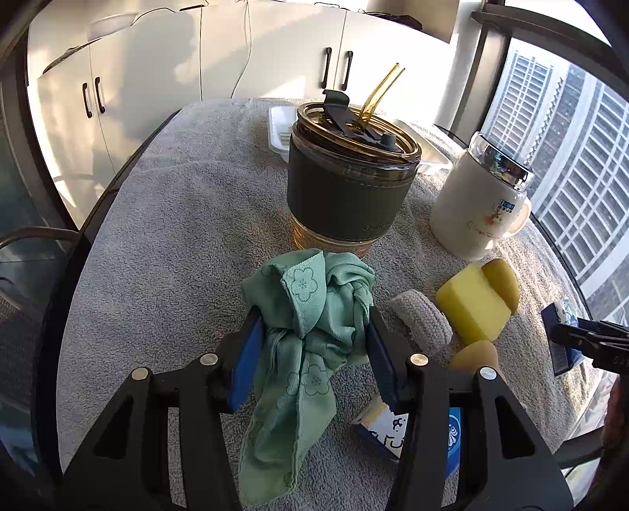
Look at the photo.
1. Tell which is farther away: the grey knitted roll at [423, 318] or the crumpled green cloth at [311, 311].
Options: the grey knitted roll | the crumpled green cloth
the grey knitted roll
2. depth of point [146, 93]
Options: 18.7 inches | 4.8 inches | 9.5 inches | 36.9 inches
18.7 inches
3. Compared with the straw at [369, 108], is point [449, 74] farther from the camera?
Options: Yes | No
Yes
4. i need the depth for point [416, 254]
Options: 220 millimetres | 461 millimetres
220 millimetres
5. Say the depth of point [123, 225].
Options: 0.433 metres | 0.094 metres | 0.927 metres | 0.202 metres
0.202 metres
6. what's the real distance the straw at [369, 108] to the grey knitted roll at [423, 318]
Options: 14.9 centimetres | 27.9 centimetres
14.9 centimetres
